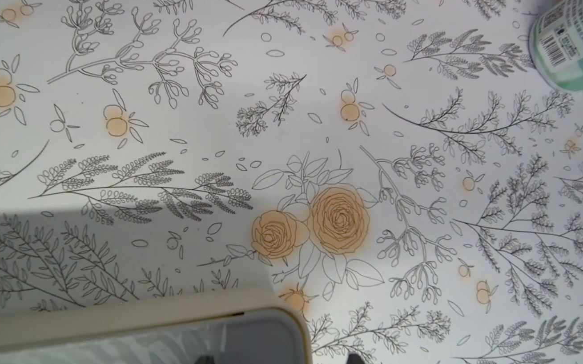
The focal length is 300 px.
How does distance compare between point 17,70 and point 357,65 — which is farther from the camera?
point 357,65

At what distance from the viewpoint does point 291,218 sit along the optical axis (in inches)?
7.08

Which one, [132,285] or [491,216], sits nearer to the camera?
[132,285]

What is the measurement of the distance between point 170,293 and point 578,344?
0.276 meters

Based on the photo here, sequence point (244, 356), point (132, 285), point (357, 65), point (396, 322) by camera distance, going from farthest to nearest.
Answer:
point (357, 65) → point (396, 322) → point (132, 285) → point (244, 356)

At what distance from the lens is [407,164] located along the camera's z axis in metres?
0.207

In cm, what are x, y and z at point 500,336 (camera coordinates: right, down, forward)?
(13.7, 9.6, 19.9)

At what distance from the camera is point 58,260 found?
14.5 centimetres

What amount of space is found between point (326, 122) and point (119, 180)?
127 millimetres

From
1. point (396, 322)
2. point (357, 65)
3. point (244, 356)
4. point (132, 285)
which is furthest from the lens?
point (357, 65)

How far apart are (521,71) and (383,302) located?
0.662 feet

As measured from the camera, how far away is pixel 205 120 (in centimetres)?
17.8

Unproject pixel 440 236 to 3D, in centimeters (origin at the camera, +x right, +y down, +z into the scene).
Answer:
(9.8, 3.4, 20.3)

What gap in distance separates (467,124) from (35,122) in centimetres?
27.2

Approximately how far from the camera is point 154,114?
171 millimetres

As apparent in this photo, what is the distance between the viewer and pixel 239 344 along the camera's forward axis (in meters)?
0.103

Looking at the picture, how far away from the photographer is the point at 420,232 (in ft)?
0.655

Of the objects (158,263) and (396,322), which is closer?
(158,263)

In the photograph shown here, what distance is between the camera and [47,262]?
144 millimetres

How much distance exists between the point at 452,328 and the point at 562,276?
0.098 metres

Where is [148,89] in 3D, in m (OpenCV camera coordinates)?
(-0.084, -0.050, 0.173)

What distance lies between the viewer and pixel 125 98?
0.555 feet

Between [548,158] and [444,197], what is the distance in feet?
0.319
